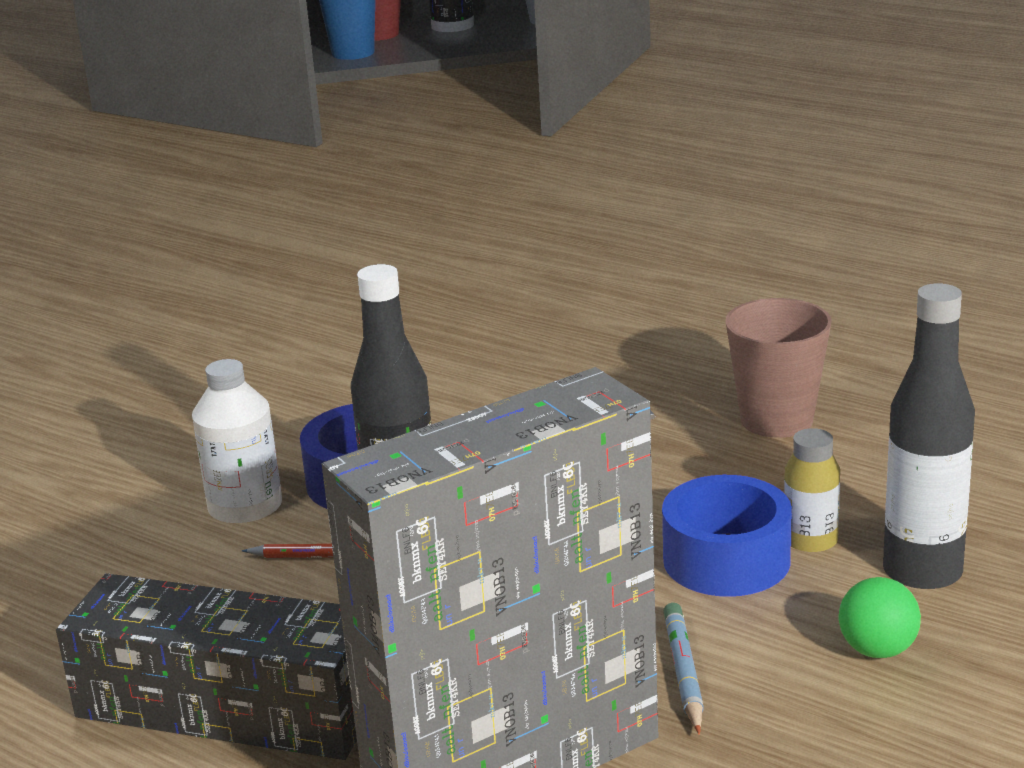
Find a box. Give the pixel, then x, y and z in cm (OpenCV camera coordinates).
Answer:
(502, 583), at (-0.6, 11.9, 103.6)

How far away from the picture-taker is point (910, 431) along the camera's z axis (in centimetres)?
124.5

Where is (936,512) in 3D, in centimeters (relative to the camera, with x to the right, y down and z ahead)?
(31.0, 9.4, 126.8)

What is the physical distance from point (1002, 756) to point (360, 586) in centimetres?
44.3

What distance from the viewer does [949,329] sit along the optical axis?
47.91 inches

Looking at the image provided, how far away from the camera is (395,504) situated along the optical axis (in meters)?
0.970

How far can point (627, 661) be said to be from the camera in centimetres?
112.1

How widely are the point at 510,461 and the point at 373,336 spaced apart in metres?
0.339

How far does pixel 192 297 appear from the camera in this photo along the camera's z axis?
1.849 metres

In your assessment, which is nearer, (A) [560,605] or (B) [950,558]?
(A) [560,605]

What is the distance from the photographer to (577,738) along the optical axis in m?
1.123

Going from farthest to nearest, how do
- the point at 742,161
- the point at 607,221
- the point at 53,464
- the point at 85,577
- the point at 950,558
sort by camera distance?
the point at 742,161
the point at 607,221
the point at 53,464
the point at 85,577
the point at 950,558

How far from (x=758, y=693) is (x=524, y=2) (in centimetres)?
172.8

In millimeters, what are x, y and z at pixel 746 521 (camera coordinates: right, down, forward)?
(185, 109, 1372)

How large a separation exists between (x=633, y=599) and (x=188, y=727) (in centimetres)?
32.9

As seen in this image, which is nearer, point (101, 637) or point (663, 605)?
point (101, 637)

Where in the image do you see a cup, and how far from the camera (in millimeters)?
(777, 367), 1469 millimeters

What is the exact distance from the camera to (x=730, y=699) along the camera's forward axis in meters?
1.198

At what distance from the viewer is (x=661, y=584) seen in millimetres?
1326
